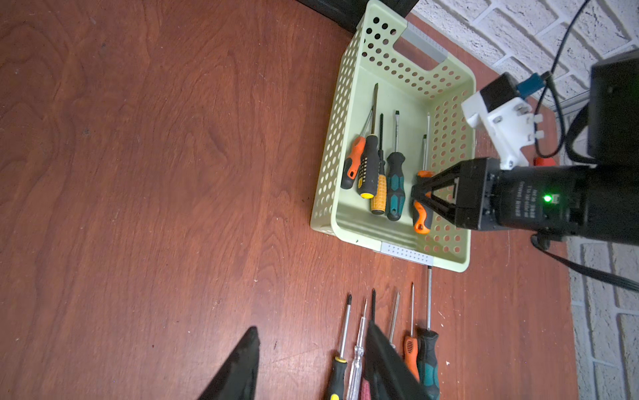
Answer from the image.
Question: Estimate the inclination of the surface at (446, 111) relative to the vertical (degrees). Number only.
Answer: 8

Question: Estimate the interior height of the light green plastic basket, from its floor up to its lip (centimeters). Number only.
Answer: 8

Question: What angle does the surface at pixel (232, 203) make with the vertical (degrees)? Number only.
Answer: 90

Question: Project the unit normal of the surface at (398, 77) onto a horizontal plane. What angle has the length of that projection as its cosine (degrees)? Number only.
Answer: 8

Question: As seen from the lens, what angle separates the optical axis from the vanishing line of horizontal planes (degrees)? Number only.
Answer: 65

